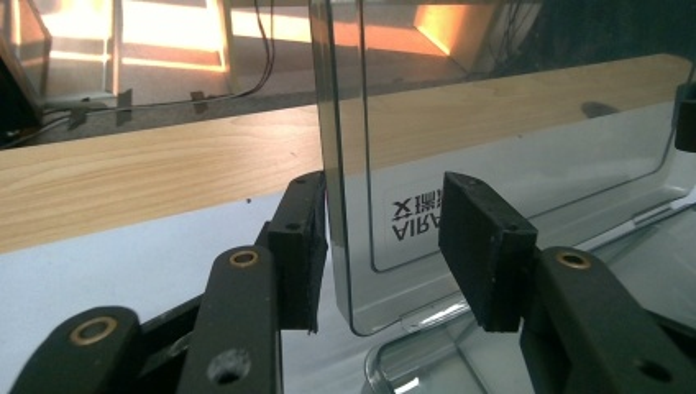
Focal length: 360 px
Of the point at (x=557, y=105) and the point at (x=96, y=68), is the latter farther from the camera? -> Yes.
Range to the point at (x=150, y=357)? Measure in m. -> 0.06
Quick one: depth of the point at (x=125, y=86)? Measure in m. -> 1.37
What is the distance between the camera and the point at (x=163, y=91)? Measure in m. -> 1.38
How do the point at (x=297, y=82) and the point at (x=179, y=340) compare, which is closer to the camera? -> point at (x=179, y=340)
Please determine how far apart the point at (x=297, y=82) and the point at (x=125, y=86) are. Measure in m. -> 0.67
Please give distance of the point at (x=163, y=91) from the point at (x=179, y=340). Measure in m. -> 1.55
